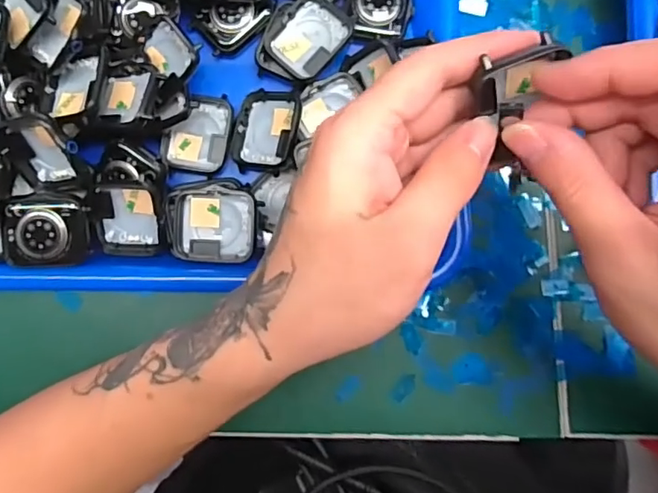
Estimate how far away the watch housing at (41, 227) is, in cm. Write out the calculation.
Endpoints: (2, 231), (90, 231)
True span ≈ 4.4 cm
Apparent span = 90 - 2 = 88 px
Focal length ≈ 540 px
Depth = focal length * true span / apparent span = 540 * 4.4 / 88 = 27.0 cm
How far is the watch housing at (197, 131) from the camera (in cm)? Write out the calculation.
Endpoints: (201, 97), (200, 174)
True span ≈ 4.4 cm
Apparent span = sqrt((201 - 200)^2 + (174 - 97)^2) = 77 px
Depth = focal length * true span / apparent span = 540 * 4.4 / 77 = 30.9 cm
